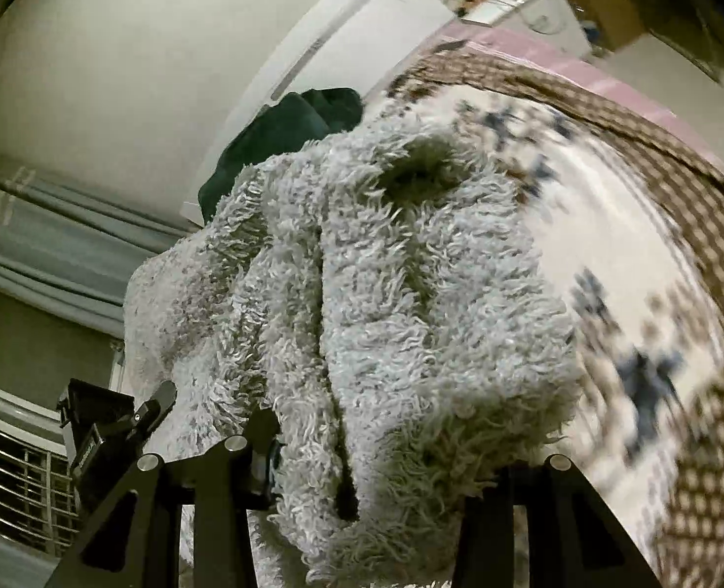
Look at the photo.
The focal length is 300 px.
Verify: the spot at pixel (346, 98) has smaller depth from the camera than the spot at pixel (143, 179).
yes

From where this photo was taken, how far away is the spot at pixel (352, 82) (cm)?
108.2

I'd like the distance from the camera to the spot at pixel (462, 147). Use cm.
9.3

How far apart are the spot at pixel (525, 163) and the spot at pixel (143, 179) in real space, point to point (cm)?
180.1

What's the depth to the spot at pixel (525, 163) (cm)?
42.8

